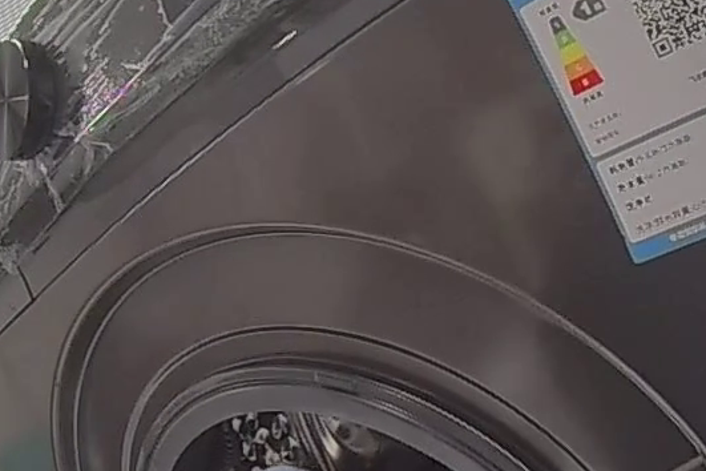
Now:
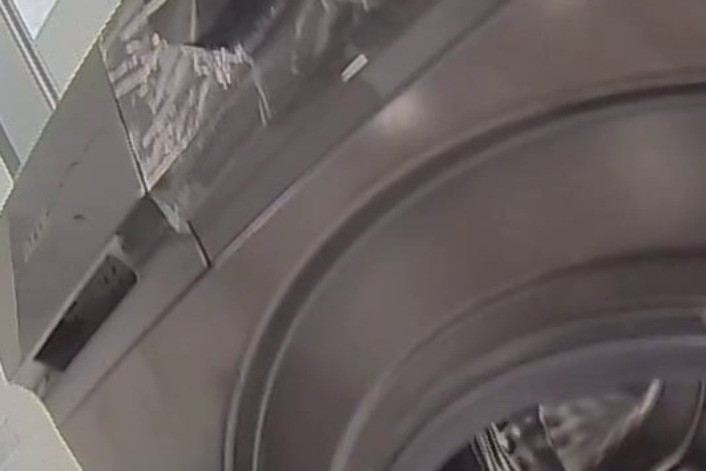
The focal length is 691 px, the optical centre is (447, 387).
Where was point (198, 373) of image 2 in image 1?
[33, 370]
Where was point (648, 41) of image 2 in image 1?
[274, 199]
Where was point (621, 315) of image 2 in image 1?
[280, 368]
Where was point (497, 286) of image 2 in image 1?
[209, 338]
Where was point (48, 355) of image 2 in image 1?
out of view
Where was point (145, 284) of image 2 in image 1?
out of view
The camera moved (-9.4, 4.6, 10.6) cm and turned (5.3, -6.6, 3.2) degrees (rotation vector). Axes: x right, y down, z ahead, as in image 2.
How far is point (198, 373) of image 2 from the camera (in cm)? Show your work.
Match in image 1: (33, 370)
Lens distortion: too large to triangulate
Depth ≈ 30.6 cm
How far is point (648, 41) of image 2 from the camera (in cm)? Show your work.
Match in image 1: (274, 199)
Lens distortion: too large to triangulate
Depth ≈ 16.9 cm
